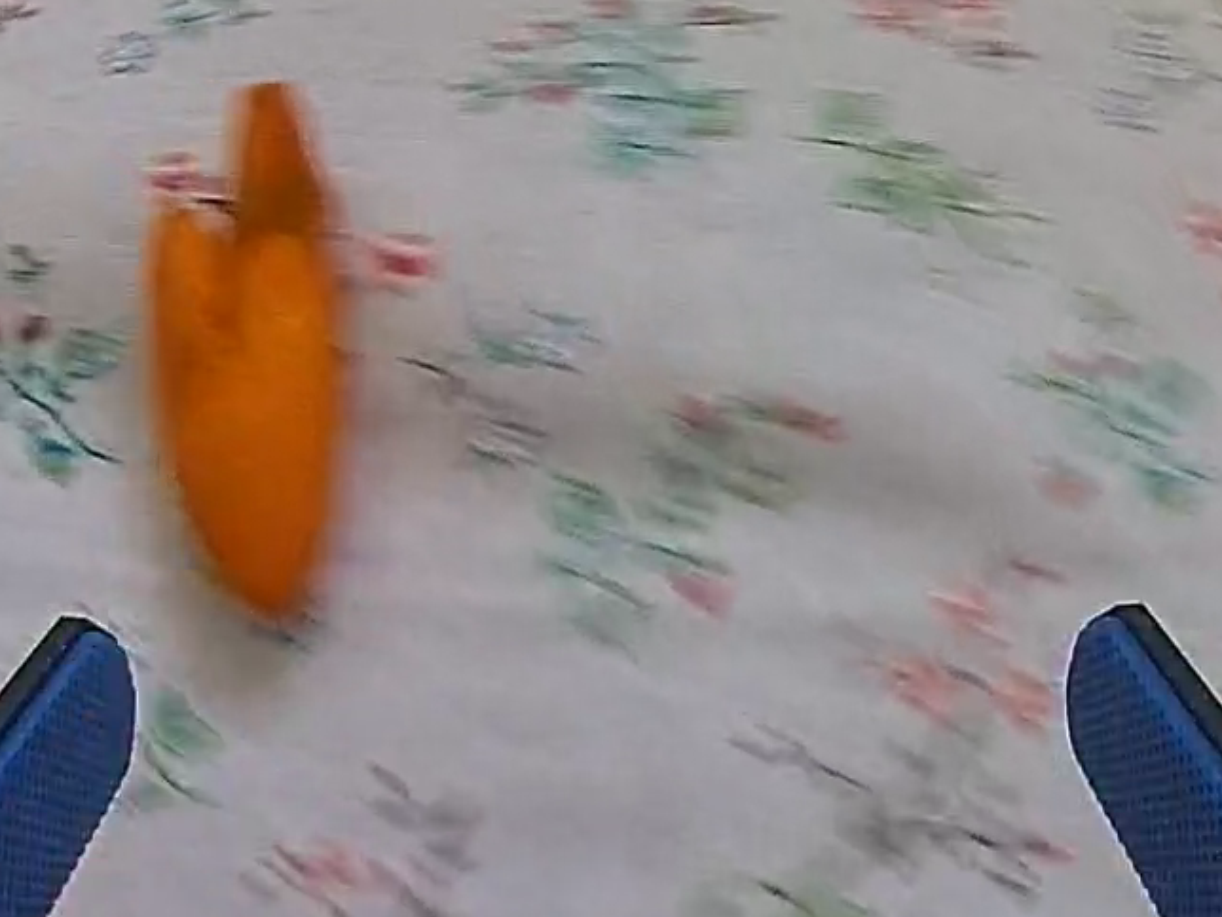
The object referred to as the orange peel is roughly 8.5 cm long.
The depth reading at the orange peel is 17.6 cm.
